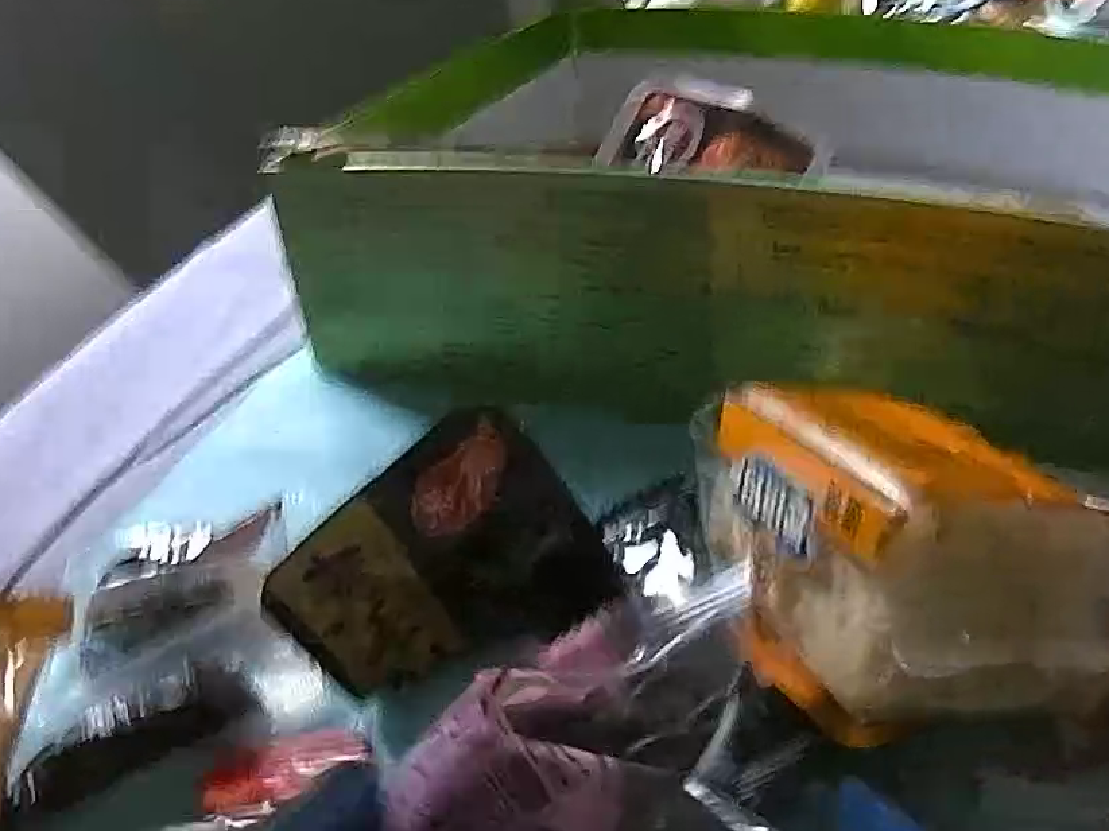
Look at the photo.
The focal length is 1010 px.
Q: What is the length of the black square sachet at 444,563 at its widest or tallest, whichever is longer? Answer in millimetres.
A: I'd say 57 mm.
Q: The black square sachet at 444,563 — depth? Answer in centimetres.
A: It's roughly 18.2 cm from the lens.
